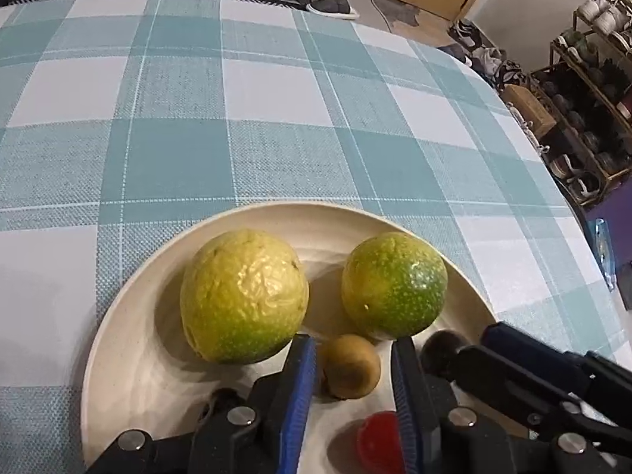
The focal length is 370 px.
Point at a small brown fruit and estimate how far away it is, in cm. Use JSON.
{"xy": [350, 367], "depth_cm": 15.7}
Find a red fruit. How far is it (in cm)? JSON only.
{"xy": [378, 445], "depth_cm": 14.3}
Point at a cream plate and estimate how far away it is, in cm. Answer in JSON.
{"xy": [139, 331], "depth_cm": 13.4}
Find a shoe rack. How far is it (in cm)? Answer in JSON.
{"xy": [621, 75], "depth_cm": 128.4}
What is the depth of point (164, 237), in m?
0.177
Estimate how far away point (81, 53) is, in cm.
20.6
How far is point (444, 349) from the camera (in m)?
0.167
